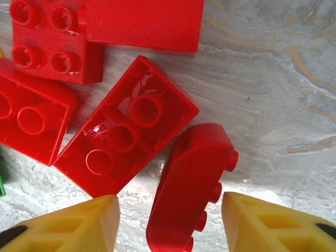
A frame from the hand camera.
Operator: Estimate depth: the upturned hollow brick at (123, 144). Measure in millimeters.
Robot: I'd estimate 88mm.
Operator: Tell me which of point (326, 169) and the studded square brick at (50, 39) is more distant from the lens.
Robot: That would be point (326, 169).
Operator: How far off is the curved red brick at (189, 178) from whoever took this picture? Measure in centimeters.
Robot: Looks like 7.8cm.
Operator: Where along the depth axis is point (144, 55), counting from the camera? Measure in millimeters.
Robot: Roughly 99mm.
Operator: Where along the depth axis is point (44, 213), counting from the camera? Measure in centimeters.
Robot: The depth is 13.0cm.
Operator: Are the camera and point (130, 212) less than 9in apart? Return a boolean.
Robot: True
